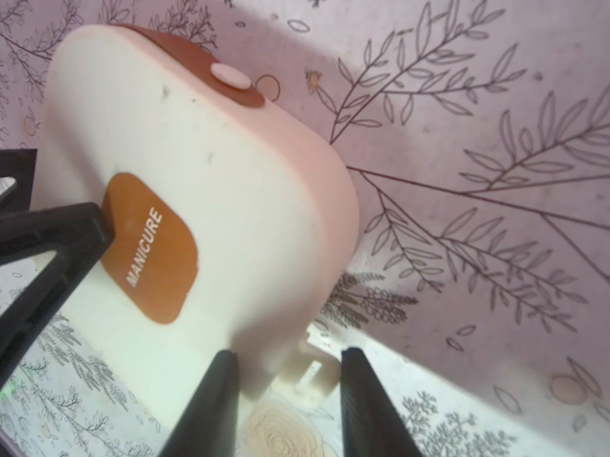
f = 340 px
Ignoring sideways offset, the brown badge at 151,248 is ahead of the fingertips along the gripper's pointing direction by 2cm.
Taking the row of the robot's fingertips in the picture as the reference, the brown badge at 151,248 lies above it.
